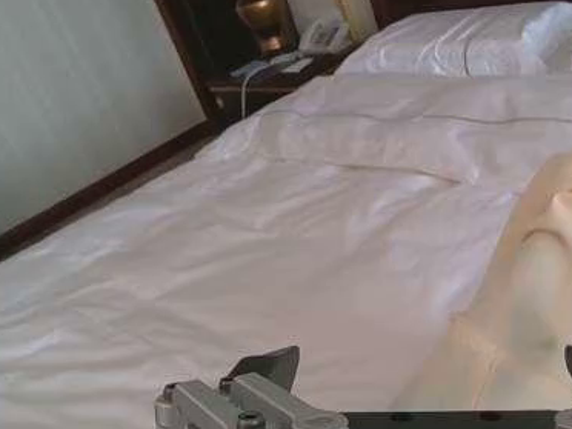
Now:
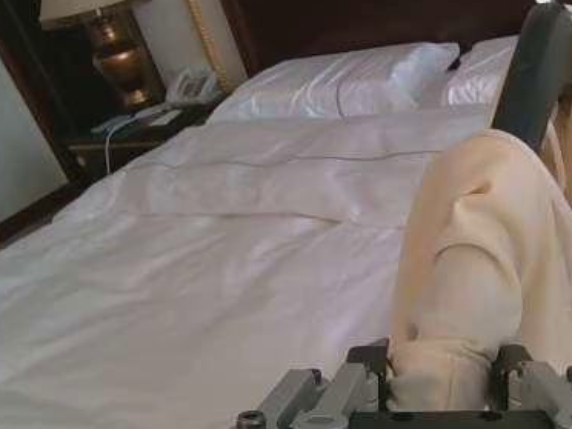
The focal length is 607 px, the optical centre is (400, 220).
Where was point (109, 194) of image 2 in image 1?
[245, 137]
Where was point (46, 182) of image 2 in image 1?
[188, 118]
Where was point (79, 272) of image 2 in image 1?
[217, 208]
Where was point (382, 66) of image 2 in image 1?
[513, 25]
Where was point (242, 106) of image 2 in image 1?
[370, 59]
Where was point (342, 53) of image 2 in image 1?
[473, 8]
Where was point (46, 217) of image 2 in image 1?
[190, 151]
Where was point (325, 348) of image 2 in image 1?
[436, 304]
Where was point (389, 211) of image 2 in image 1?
[509, 176]
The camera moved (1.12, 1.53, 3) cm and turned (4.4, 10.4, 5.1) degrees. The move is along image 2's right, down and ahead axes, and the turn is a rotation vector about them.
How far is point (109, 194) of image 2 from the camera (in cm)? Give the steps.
Same point in image 1: (245, 137)
Lens distortion: small
With the camera's turn undone = (245, 137) rotated by (-4.4, -10.4, -5.1) degrees = (117, 200)
Disparity in x = 117 - 109 = 8 px, too small to triangulate
Depth ≈ 171.0 cm
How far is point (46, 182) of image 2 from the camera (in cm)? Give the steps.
Same point in image 1: (188, 118)
Lens distortion: small
With the camera's turn undone = (188, 118) rotated by (-4.4, -10.4, -5.1) degrees = (50, 185)
Disparity in x = 50 - 46 = 4 px, too small to triangulate
Depth ≈ 354.8 cm
